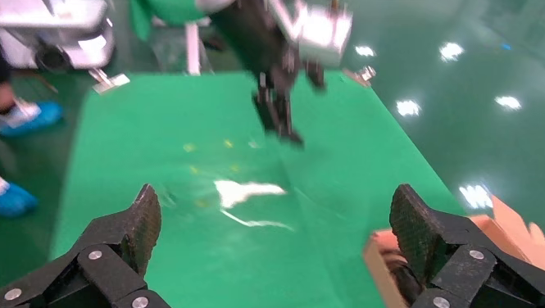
Which has more distance from the camera: the box near (383, 270) or the point at (193, 167)?
Given the point at (193, 167) and the box near (383, 270), the farther one from the lens is the point at (193, 167).

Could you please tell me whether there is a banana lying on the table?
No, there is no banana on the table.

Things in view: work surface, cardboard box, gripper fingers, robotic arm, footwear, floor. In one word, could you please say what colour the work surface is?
Green

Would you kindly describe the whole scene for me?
A green work surface fills the middle of the view, with a shiny white patch near its centre and a dark robotic arm reaching over it from above. Two black gripper fingers frame the bottom corners, and an open cardboard box sits at the right. Blue footwear is visible at the left edge, and lights reflect off the shiny floor in the background.

